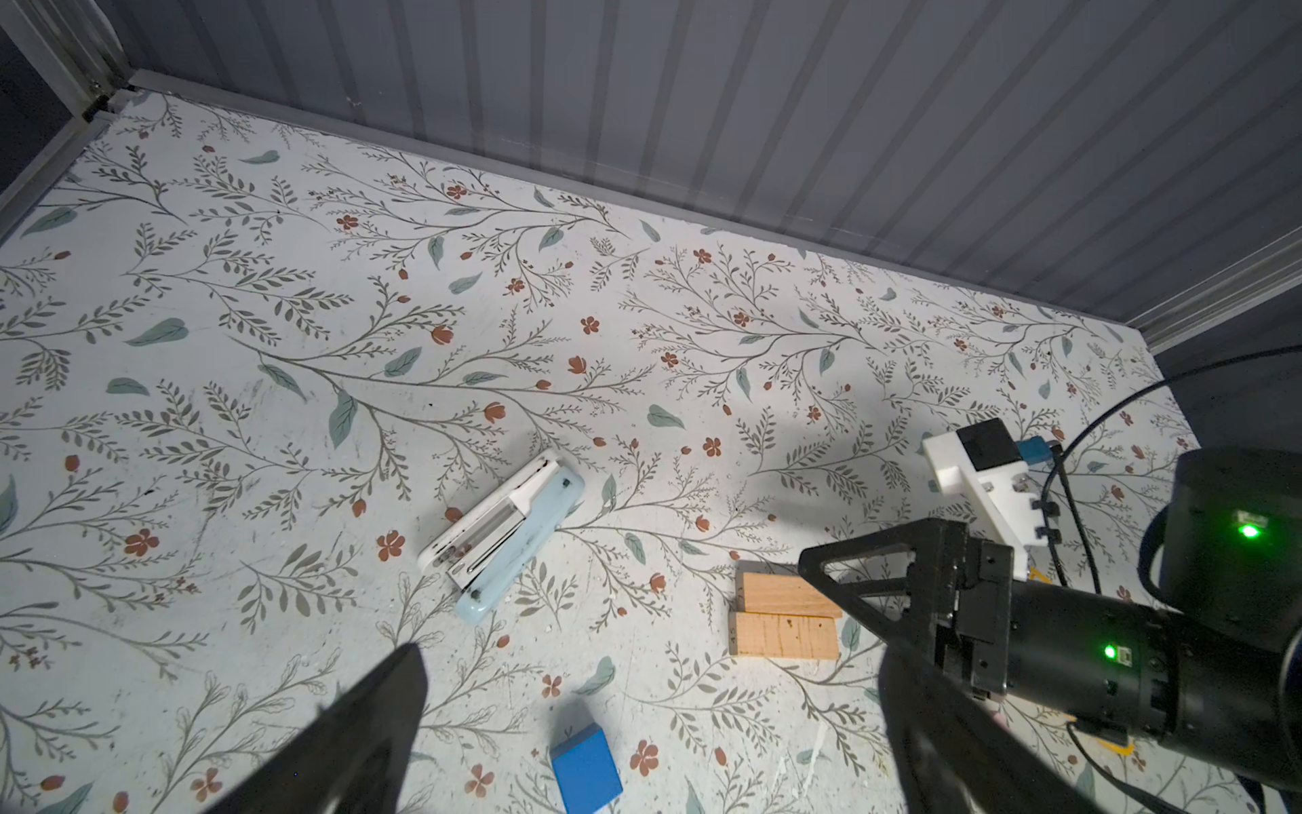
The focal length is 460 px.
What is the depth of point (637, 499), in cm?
33.9
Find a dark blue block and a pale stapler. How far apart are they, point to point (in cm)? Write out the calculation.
Dark blue block: at (590, 784), depth ≈ 23.7 cm
Pale stapler: at (490, 544), depth ≈ 27.8 cm
Offset in the image plane ≈ 12.4 cm
Depth offset = 27.8 − 23.7 = 4.1 cm
Total distance = √(offset in the image plane² + depth offset²) = √(12.4² + 4.1²) = 13.1 cm
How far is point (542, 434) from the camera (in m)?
0.343
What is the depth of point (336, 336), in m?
0.336
